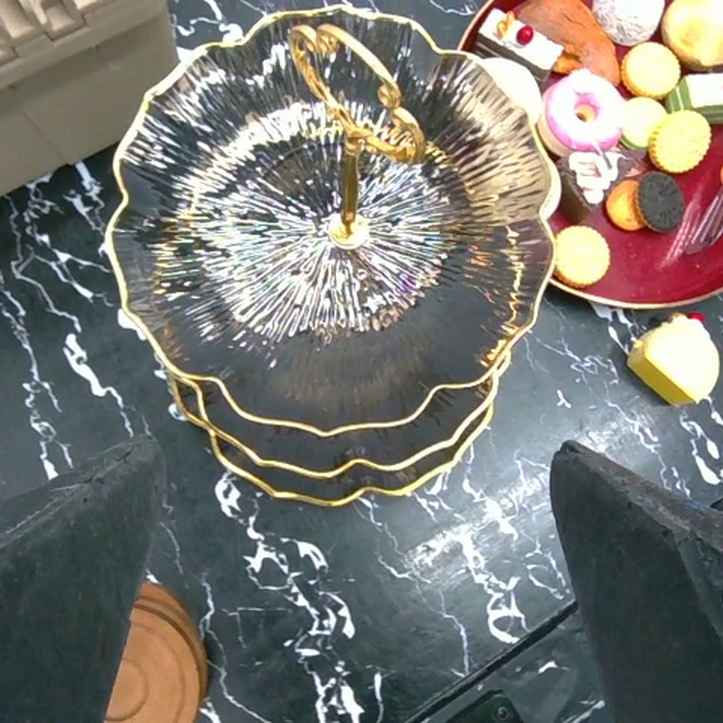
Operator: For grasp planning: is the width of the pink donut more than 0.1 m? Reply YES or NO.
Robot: NO.
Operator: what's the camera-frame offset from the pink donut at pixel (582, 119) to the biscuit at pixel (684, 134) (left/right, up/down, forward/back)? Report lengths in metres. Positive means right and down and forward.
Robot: [0.080, 0.014, -0.007]
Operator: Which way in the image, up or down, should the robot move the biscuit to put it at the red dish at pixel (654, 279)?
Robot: down
